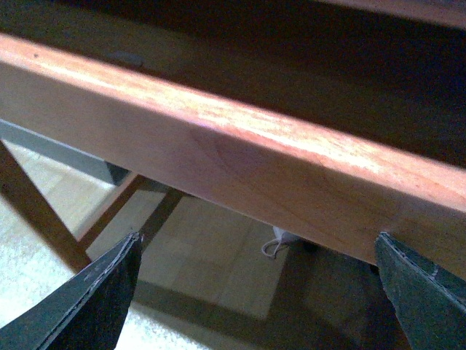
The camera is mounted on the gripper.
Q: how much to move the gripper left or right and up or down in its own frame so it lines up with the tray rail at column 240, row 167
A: Left: 0.005 m, up: 0.021 m.
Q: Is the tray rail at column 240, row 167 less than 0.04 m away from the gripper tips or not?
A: Yep.
